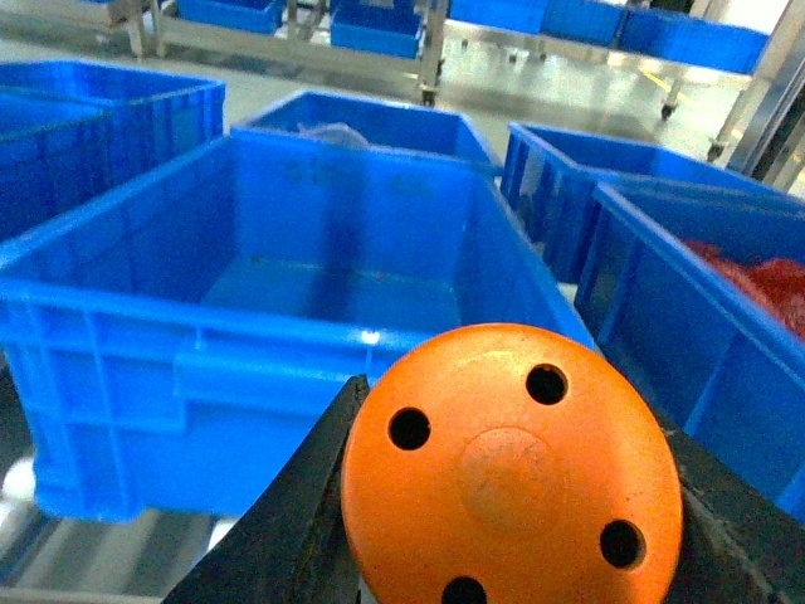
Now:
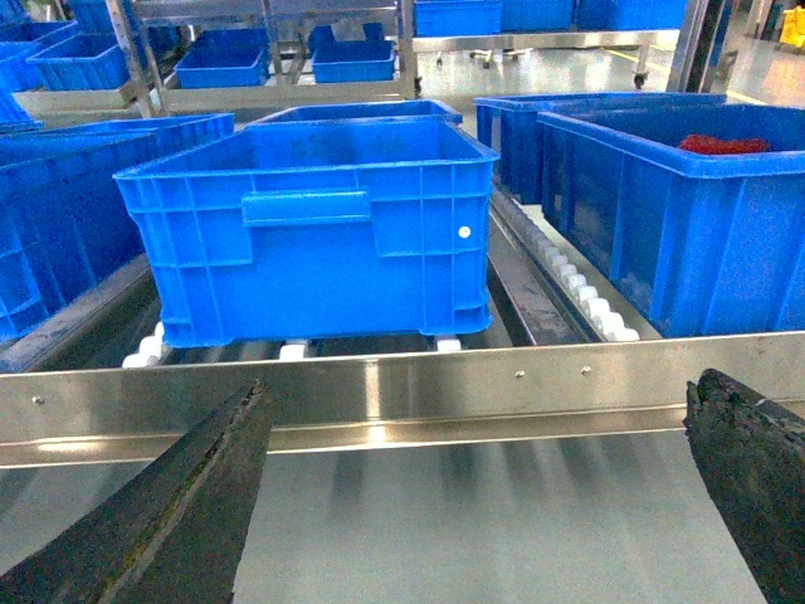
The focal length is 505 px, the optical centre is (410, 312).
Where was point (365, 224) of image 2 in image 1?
hidden
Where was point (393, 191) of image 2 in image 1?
hidden
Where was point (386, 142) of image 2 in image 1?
[406, 183]
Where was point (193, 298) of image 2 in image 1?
[85, 458]
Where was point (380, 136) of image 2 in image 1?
[400, 174]
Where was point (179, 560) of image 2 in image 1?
on the gripper
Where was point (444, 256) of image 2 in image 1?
hidden
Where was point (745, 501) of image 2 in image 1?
on the gripper
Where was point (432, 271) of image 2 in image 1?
hidden
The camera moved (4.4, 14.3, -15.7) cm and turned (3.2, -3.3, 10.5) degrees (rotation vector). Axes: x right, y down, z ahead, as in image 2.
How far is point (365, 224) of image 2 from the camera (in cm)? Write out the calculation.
Match in image 1: hidden, so can't triangulate
Estimated depth: about 42.1 cm
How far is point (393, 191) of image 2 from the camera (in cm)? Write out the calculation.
Match in image 1: hidden, so can't triangulate
Estimated depth: about 40.1 cm
